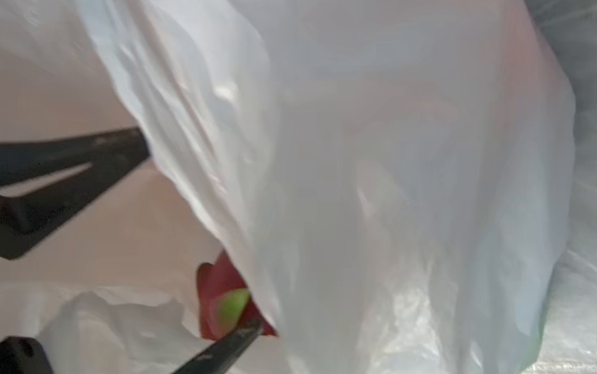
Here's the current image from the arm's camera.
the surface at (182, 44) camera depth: 3 in
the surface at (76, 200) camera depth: 7 in
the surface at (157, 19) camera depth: 3 in
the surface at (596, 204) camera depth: 7 in
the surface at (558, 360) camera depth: 8 in
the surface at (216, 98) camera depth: 3 in
